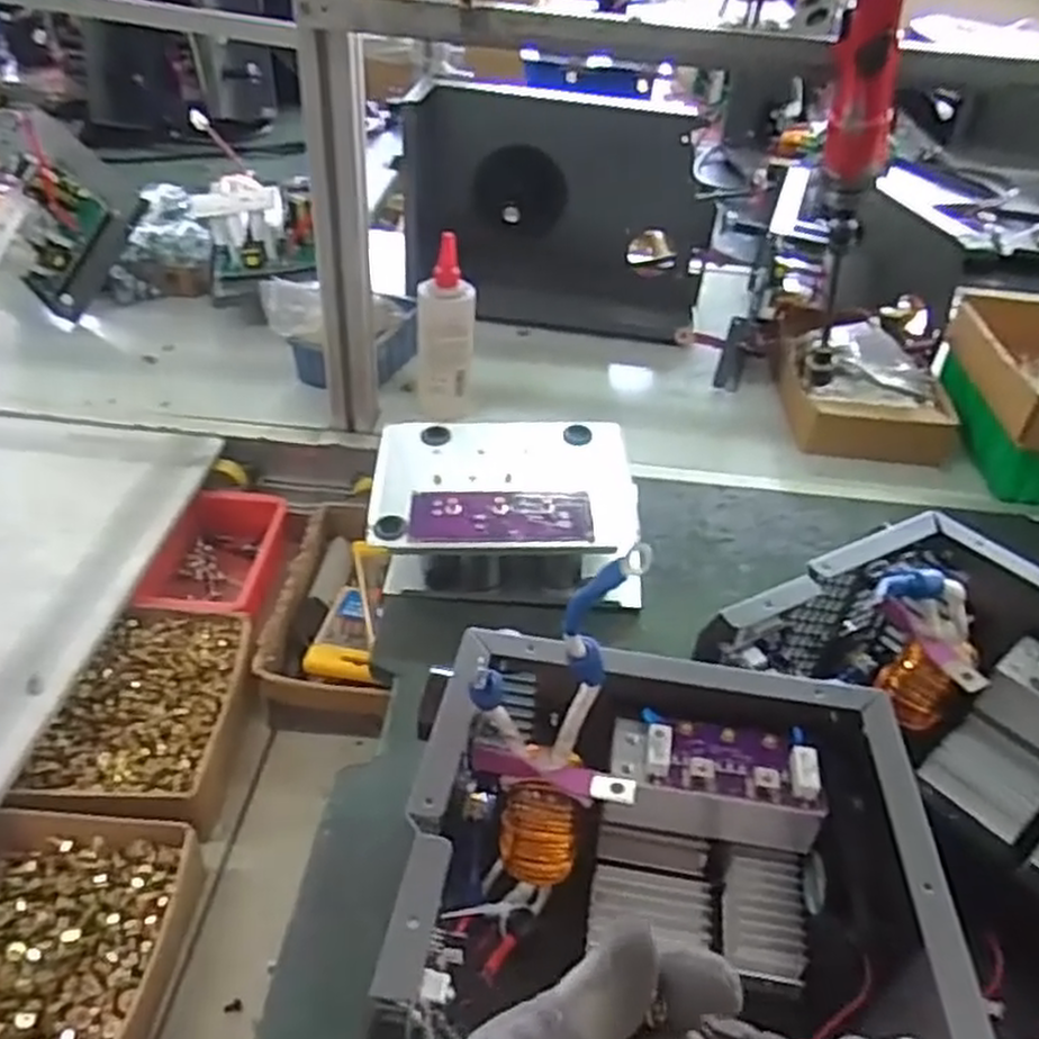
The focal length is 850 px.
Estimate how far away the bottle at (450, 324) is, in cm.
81.8
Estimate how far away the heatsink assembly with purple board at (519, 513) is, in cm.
68.2
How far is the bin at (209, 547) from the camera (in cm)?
73.7
